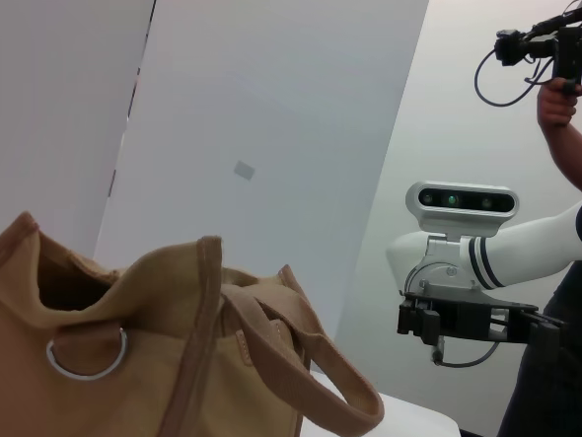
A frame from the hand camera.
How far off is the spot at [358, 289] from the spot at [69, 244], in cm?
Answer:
154.9 centimeters
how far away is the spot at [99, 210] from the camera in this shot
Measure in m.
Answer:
0.929 meters
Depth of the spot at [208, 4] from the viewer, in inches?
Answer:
35.7 inches
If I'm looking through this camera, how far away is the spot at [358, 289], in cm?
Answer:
229.6 centimeters
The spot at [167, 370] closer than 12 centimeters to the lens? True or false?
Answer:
false
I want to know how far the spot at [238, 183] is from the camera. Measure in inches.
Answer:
36.2 inches
